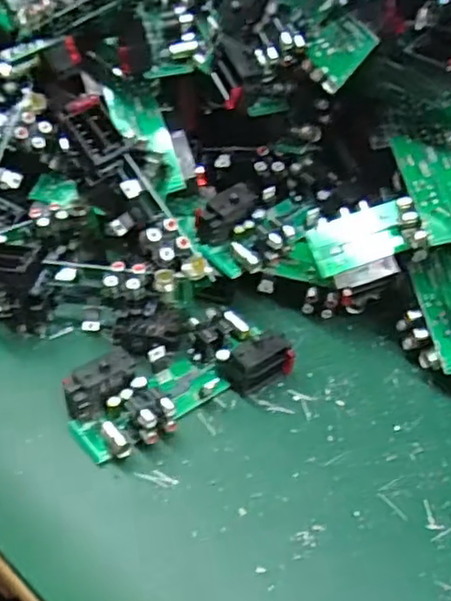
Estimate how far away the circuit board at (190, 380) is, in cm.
40.2
